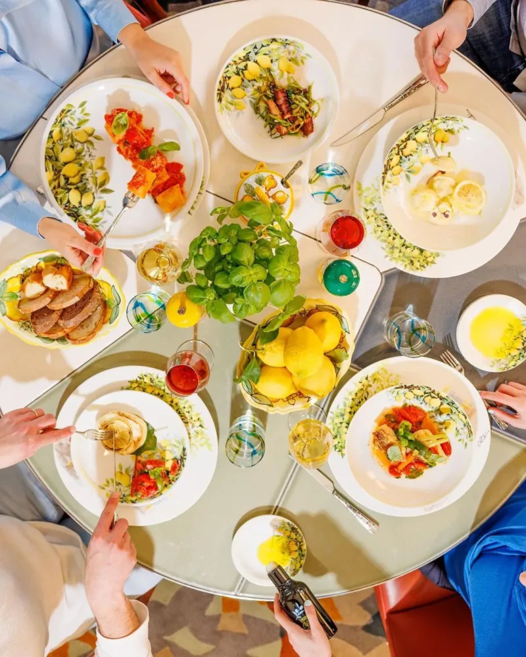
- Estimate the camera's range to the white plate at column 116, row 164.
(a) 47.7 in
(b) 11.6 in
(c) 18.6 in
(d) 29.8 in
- a
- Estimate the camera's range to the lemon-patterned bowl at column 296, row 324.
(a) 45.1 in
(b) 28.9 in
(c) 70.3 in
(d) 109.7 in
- a
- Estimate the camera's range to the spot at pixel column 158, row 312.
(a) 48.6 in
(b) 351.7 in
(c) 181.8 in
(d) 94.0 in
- a
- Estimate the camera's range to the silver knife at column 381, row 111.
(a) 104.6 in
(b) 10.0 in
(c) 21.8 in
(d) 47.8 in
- d
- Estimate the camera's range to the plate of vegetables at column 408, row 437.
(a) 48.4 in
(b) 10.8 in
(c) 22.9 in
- a
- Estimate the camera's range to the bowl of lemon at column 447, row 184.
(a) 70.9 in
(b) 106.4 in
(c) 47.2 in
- c
